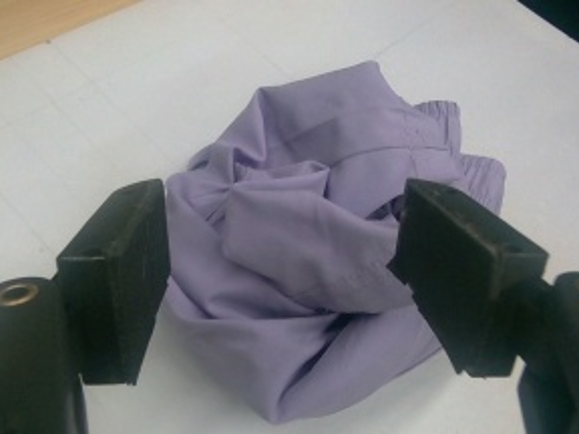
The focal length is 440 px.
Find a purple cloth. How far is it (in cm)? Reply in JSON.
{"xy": [292, 310], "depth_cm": 18.7}
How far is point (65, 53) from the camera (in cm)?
30.3
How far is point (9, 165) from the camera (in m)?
0.256
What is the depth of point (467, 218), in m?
0.089
